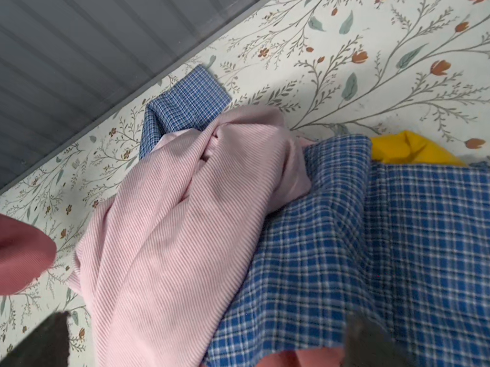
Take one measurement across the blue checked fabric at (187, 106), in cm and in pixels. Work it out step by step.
Physical span ~ 13.5 cm
Edges: (140, 143), (218, 83)
Span in pixels = sqrt((218 - 140)**2 + (143 - 83)**2) = 98 px
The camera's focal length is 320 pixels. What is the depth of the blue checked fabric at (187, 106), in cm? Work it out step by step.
Distance = focal length * physical span / span in pixels = 320 * 13.5 / 98 = 44.1 cm
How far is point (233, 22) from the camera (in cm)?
50.0
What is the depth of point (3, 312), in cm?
54.7
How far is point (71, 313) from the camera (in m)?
0.445
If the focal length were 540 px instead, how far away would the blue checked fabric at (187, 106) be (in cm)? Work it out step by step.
Distance = focal length * physical span / span in pixels = 540 * 13.5 / 98 = 74.4 cm
